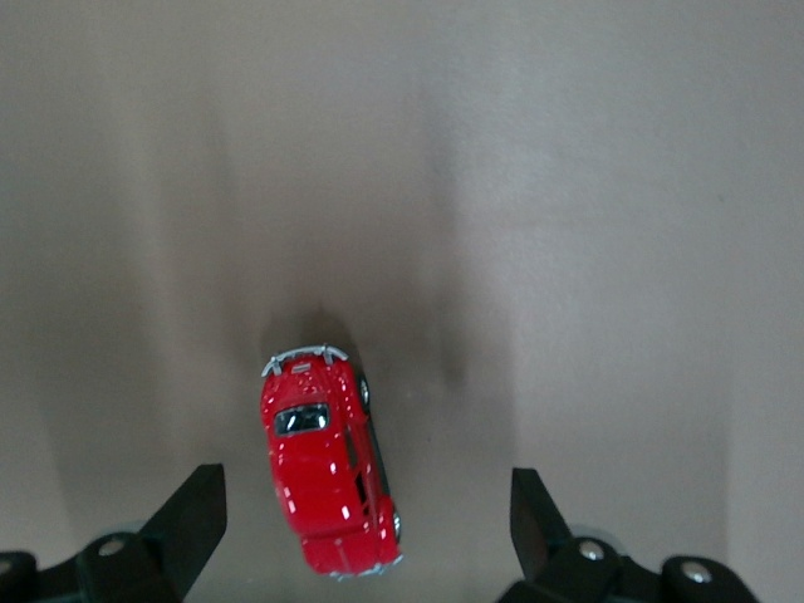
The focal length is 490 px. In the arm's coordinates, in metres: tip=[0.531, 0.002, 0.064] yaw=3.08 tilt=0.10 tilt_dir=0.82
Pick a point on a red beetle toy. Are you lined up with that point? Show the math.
Red beetle toy: pixel (327, 471)
Going straight down, the gripper lands at: (389, 403)
Error right in the image ≈ -0.022 m
Error up in the image ≈ -0.014 m
Image right, in the arm's axes = (cos(yaw), sin(yaw)) = (cos(3.08), sin(3.08)) = (-0.998, 0.062)
Image up, in the arm's axes = (-sin(yaw), cos(yaw)) = (-0.062, -0.998)
Move = error right × image right + error up × image up = -0.022 × (-0.998, 0.062) + (-0.014) × (-0.062, -0.998) = (0.023, 0.013) m
Goal = tip + move = (0.531, 0.002) + (0.023, 0.013) = (0.554, 0.015) m
Distance to move = √(0.023² + 0.013²) = 0.026 m
Lined up (within 0.02 m)? 0.026 ≥ 0.02, so no
